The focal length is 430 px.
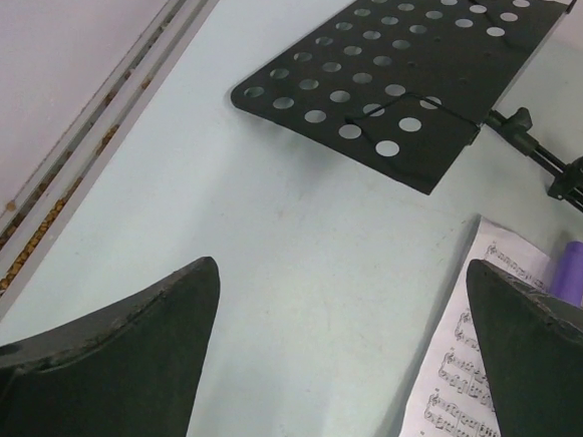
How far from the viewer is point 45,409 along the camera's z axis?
0.07 meters

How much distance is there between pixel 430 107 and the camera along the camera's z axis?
428 millimetres

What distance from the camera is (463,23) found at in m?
0.52

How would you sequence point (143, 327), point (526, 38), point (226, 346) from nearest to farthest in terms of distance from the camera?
1. point (143, 327)
2. point (226, 346)
3. point (526, 38)

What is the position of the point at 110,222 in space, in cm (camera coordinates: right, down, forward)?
(-16.2, 0.3, 41.3)

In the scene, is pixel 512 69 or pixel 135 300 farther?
pixel 512 69

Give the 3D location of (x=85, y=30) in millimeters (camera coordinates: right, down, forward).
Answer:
(-204, -189, 458)

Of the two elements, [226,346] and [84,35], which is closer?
[226,346]

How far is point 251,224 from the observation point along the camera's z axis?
1.415 feet

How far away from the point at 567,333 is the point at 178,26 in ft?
1.88

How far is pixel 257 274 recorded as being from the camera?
0.41 m

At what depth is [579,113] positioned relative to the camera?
0.58 metres

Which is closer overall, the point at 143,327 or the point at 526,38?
the point at 143,327

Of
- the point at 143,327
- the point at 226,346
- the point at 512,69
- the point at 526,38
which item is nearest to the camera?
the point at 143,327

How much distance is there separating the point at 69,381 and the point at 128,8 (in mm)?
530

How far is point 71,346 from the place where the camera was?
8.4 centimetres

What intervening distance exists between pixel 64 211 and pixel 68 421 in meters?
0.39

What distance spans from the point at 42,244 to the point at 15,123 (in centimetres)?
11.2

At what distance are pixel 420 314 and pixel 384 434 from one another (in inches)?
4.55

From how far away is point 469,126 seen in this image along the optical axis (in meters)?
0.40

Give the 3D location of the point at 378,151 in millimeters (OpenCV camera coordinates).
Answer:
(82, -62, 395)

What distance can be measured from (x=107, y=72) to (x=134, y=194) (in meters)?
0.18

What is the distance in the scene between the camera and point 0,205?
44.1 cm
